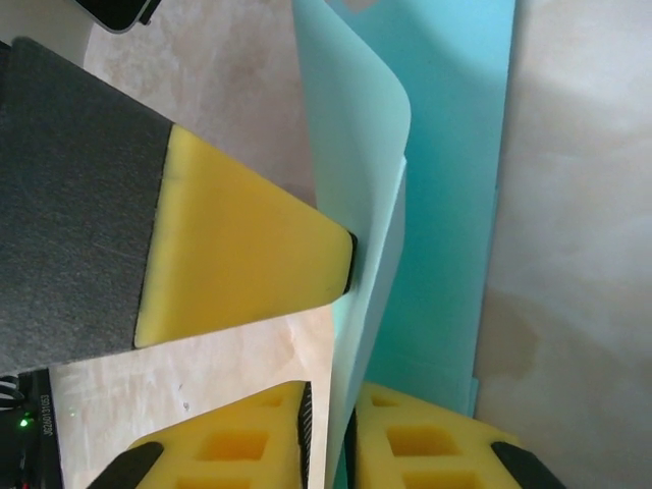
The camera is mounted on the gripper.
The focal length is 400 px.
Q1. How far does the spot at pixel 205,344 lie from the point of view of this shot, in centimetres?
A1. About 16.7 centimetres

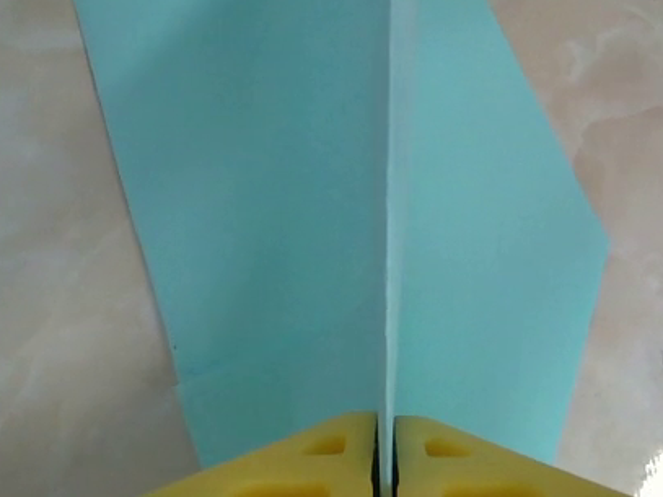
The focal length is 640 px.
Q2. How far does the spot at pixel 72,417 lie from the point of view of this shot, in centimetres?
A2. About 11.6 centimetres

